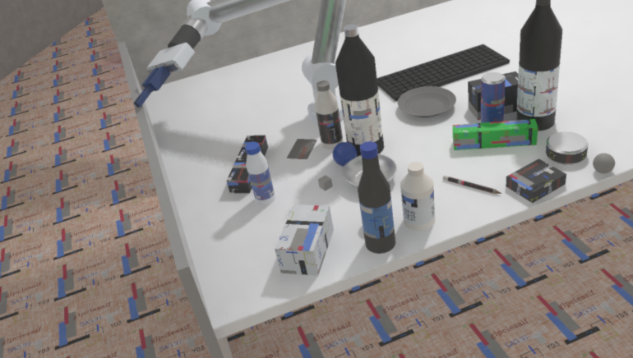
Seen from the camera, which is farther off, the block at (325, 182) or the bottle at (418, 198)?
the block

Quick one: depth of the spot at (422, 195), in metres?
around 1.18 m

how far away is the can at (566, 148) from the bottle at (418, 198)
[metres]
around 0.38 m

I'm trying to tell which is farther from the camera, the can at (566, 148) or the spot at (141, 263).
the spot at (141, 263)

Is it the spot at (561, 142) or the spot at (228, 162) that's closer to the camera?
the spot at (561, 142)

